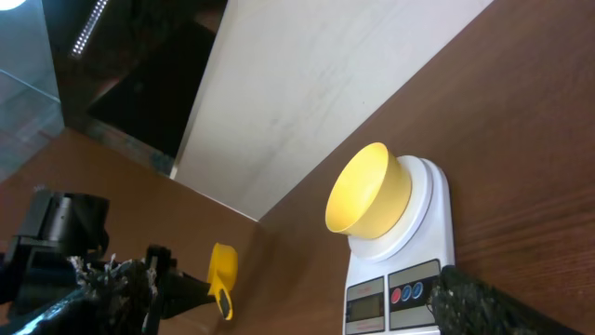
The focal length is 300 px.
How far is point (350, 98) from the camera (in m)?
0.677
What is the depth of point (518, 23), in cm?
38.5
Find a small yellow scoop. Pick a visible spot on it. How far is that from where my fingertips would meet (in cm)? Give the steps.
Where the fingertips would meet: at (294, 277), depth: about 9.5 cm
Small yellow scoop: at (221, 275), depth: about 36.1 cm
Ahead = object depth - fingertip depth = 36.1 - 9.5 = 26.6 cm
Right of the fingertips: about -8.7 cm
Down from the fingertips: about 9.6 cm
Total distance = sqrt(ahead^2 + right^2 + down^2) = sqrt(26.6^2 + (-8.7)^2 + 9.6^2) = 29.6 cm
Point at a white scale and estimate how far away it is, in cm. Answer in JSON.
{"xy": [397, 261], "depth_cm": 32.1}
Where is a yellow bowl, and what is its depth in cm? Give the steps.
Pixel: (363, 219)
Edge pixels: (344, 234), (395, 157)
Size in pixels = sqrt((395 - 344)^2 + (234 - 157)^2) = 92 px
Physical size: about 10.1 cm
Depth = focal length * physical size / size in pixels = 300 * 10.1 / 92 = 32.9 cm
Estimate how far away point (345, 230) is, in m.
0.332
